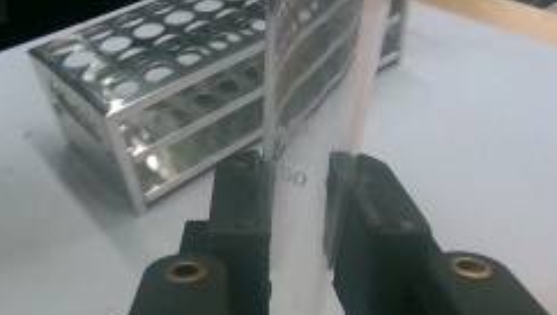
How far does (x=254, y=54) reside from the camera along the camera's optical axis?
297mm

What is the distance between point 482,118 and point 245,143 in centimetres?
16.2

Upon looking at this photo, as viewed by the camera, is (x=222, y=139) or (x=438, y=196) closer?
(x=438, y=196)

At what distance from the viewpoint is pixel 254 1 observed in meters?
0.338

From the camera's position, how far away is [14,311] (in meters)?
0.244

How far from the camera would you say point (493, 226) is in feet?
0.894

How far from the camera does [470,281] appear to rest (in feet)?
0.227

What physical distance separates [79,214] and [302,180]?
260 mm

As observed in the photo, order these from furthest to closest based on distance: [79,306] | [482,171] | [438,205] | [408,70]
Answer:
[408,70] > [482,171] > [438,205] > [79,306]

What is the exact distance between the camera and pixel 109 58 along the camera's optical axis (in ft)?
0.946

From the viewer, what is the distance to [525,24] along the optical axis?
496 mm

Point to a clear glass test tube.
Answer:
(323, 97)

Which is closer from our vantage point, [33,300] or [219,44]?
[33,300]

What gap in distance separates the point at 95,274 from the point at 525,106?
30.2 cm

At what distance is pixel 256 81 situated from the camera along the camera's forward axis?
31.6cm

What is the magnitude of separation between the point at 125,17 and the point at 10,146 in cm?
12.6

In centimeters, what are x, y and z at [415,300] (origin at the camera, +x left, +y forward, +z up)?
(-2.1, 7.6, -2.2)

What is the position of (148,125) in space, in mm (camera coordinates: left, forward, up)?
(73, 280, 18)
